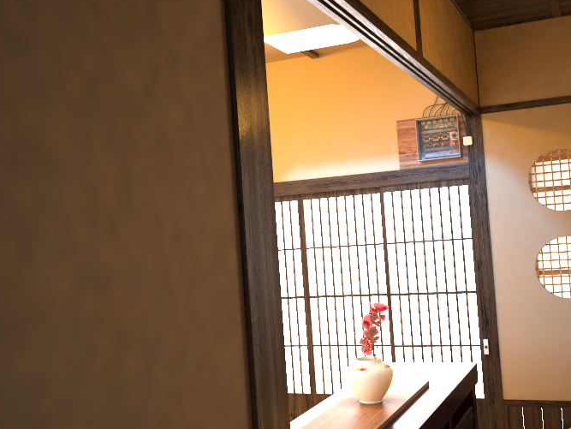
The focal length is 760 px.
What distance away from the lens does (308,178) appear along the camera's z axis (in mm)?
5897

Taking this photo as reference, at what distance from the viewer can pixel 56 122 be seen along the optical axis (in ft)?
3.79

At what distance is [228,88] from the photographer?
172 centimetres

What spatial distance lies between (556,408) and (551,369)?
0.26 metres

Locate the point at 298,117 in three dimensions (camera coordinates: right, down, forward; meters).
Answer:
(0.10, -0.76, 5.93)

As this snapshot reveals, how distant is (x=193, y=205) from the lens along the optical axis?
5.03 ft

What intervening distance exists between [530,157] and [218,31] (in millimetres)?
4017

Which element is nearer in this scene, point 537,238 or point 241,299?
point 241,299

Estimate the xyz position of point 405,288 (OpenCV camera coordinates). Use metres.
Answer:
(1.18, 0.73, 7.49)

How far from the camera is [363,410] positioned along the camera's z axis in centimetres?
287

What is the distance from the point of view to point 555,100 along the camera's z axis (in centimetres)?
520

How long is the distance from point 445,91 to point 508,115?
1.07m

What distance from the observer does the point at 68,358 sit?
114 cm

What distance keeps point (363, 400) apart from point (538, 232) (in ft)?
9.02

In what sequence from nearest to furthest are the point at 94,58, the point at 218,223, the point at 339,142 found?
the point at 94,58
the point at 218,223
the point at 339,142

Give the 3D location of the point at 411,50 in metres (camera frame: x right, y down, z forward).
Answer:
(0.57, -0.74, 3.46)

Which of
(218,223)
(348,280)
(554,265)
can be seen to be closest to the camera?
(218,223)

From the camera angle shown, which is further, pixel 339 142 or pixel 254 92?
pixel 339 142

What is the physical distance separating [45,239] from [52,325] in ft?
0.42

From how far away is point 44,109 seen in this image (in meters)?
1.13

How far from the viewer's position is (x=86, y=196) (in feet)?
3.97

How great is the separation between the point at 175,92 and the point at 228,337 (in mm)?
532

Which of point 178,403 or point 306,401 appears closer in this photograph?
point 178,403
